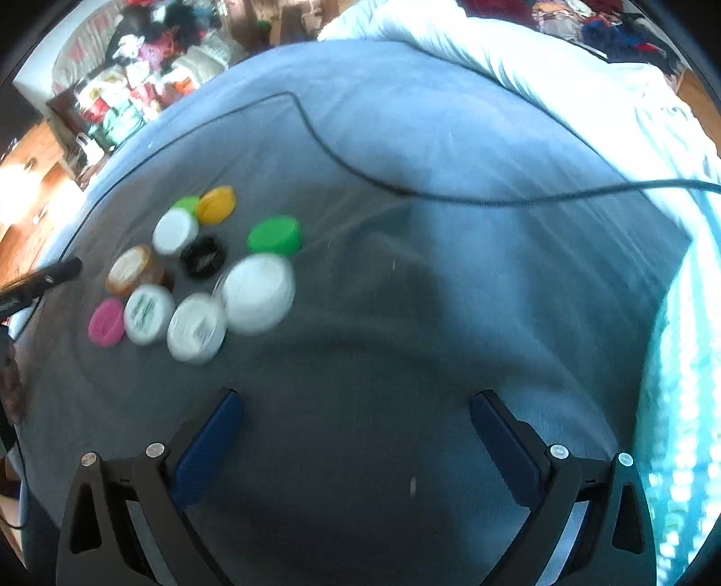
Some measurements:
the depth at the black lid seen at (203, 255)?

~14.8 centimetres

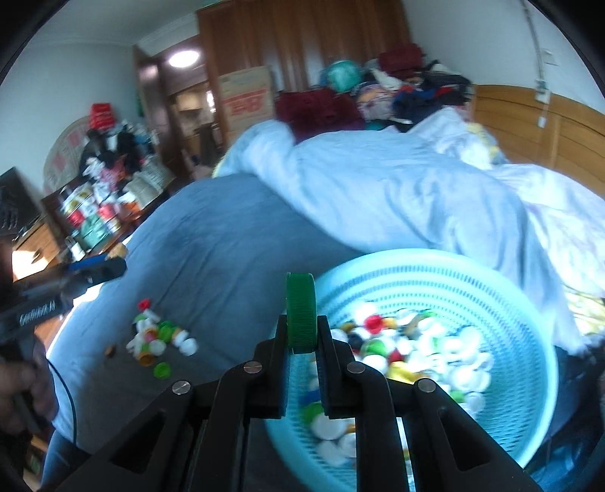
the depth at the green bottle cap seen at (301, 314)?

~10.4 centimetres

